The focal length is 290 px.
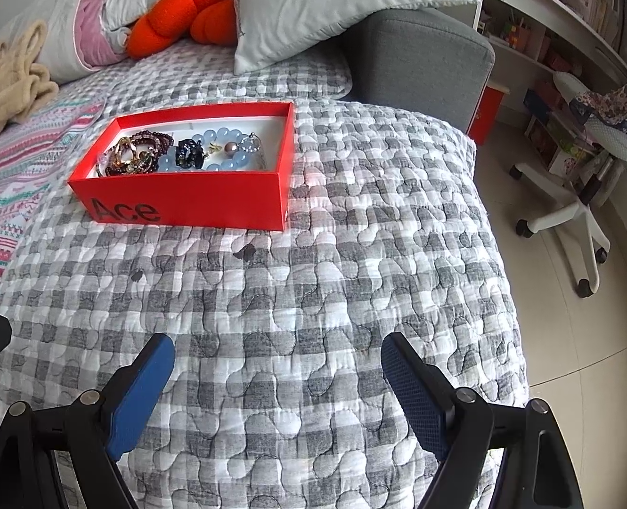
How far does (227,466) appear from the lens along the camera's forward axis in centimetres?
12.4

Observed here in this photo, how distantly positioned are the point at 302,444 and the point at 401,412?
0.061 metres

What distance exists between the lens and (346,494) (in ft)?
0.391

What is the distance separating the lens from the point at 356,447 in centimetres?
13.6

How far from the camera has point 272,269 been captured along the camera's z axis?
199mm

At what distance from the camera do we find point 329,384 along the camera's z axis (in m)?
0.157

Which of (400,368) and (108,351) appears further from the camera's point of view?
(108,351)

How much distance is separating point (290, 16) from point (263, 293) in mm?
395

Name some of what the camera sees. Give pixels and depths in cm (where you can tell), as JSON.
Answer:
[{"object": "black clip", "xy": [190, 152], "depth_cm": 19.3}, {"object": "pale blue bead bracelet", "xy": [222, 138]}, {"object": "grey checked quilt", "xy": [288, 294], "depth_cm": 18.8}]

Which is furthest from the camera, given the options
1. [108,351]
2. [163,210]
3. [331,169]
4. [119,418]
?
[331,169]

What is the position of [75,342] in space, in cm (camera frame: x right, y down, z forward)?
(-17.3, 6.6, 15.1)

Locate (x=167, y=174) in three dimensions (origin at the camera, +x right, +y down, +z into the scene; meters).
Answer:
(-0.095, -0.054, 0.168)

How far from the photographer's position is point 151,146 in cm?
22.1

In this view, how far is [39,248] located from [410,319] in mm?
342

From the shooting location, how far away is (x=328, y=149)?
0.900ft

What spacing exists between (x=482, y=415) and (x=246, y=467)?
127mm

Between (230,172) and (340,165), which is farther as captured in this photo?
(340,165)

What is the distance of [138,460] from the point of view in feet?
0.382
